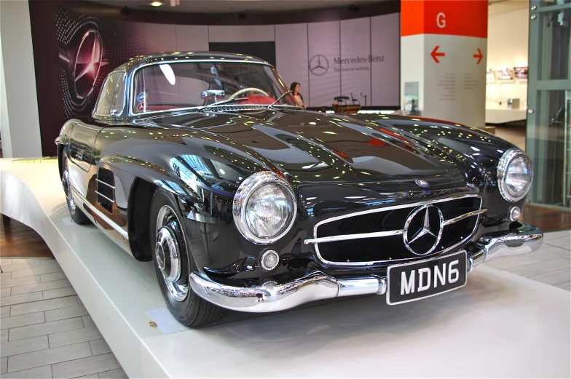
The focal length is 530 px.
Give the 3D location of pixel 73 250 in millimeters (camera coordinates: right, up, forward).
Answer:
(-1177, -340, 2922)

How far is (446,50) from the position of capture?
285 inches

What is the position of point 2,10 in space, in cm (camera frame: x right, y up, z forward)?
(-454, 287, 842)

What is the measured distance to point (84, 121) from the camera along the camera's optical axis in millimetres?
3352

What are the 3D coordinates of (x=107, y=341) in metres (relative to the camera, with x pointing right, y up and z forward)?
(-0.76, -0.65, 2.23)

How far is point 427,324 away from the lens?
6.63ft

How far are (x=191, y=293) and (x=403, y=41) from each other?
20.6ft

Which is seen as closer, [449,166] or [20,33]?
[449,166]

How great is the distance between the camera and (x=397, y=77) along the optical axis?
1390 cm

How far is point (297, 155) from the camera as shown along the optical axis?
199 centimetres

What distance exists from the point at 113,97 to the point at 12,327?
140cm

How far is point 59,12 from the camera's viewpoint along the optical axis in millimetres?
9945

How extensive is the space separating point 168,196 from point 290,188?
47 cm

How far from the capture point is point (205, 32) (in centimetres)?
1388

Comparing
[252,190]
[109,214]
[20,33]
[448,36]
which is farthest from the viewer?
[20,33]

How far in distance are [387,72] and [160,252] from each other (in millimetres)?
12788

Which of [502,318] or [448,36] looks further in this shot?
[448,36]

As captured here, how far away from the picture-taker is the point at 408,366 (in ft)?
5.61

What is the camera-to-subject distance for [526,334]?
1.96 m

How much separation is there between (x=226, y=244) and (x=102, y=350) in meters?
1.20

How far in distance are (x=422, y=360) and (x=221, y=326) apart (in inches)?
29.5

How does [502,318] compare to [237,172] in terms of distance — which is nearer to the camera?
[237,172]

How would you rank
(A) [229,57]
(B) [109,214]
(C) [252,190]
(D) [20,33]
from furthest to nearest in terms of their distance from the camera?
1. (D) [20,33]
2. (A) [229,57]
3. (B) [109,214]
4. (C) [252,190]
